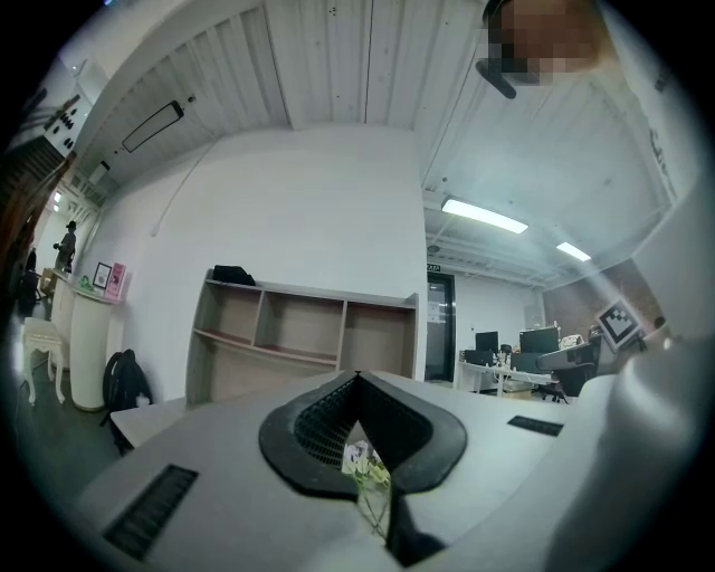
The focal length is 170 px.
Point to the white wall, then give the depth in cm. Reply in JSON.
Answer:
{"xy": [301, 200], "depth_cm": 84.6}

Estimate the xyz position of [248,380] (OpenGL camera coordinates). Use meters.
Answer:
(-0.462, -0.409, -0.590)

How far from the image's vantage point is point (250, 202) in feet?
2.757

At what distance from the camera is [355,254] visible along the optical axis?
2.488ft

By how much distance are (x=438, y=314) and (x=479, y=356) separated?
1.200 m

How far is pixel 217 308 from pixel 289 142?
1308 mm

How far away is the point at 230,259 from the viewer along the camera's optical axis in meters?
0.731

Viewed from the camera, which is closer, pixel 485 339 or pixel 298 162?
pixel 298 162

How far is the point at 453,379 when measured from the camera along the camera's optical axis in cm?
284.2

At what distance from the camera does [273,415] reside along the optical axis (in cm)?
5.3

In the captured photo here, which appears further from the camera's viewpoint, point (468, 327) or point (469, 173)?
point (468, 327)

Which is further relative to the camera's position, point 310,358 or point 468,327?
point 468,327

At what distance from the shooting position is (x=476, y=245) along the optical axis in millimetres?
2452

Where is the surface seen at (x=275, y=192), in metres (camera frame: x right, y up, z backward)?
(-0.479, 0.547, -0.862)

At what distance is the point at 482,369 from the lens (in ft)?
7.375

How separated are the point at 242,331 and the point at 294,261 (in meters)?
0.387

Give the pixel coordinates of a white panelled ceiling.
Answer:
(336, 55)

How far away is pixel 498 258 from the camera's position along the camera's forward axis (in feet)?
8.358

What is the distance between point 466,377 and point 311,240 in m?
3.781
